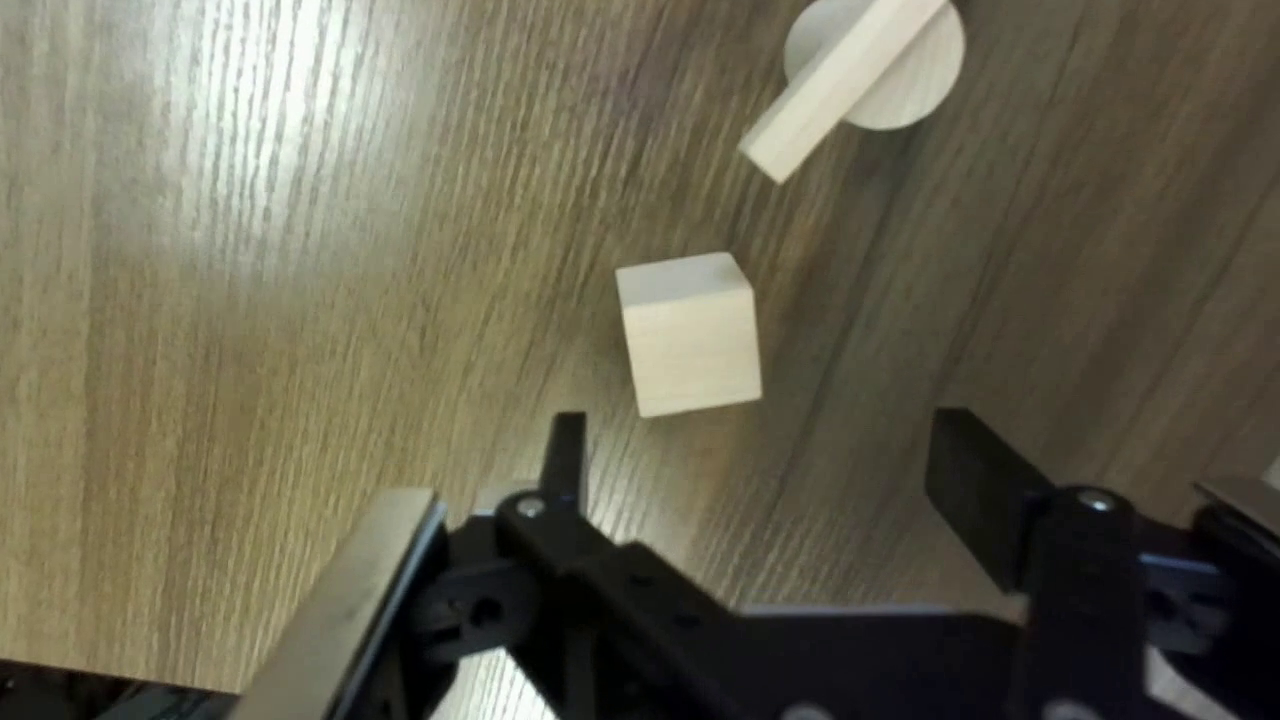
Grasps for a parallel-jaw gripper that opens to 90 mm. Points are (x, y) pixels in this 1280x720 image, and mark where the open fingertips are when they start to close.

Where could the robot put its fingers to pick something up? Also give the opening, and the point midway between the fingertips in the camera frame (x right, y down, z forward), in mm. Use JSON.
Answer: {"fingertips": [[583, 335], [780, 300]], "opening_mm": 52, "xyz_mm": [10, -12, 192]}

